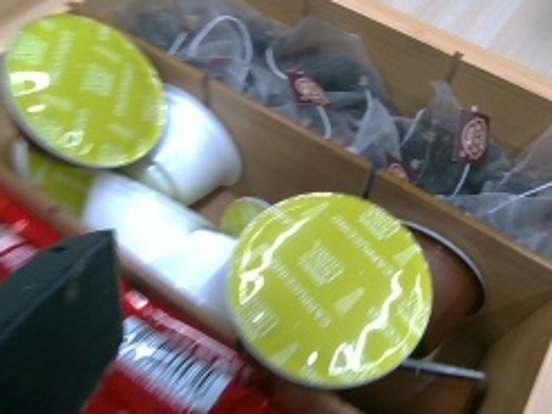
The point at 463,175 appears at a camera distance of 19.1 centimeters.
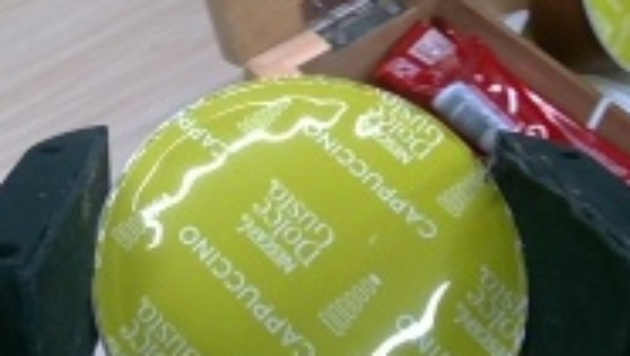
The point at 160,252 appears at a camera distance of 8.7 centimeters.
